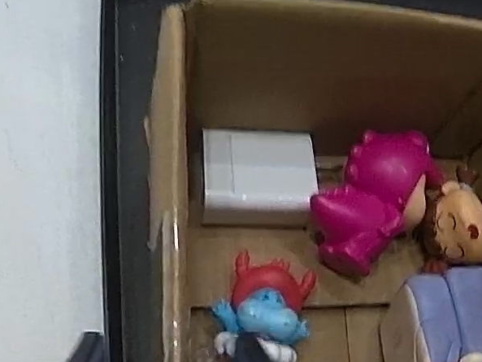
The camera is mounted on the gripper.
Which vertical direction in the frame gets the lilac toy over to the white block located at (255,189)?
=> up
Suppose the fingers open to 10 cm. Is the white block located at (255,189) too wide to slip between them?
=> no
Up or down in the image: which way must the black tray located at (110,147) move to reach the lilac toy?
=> down
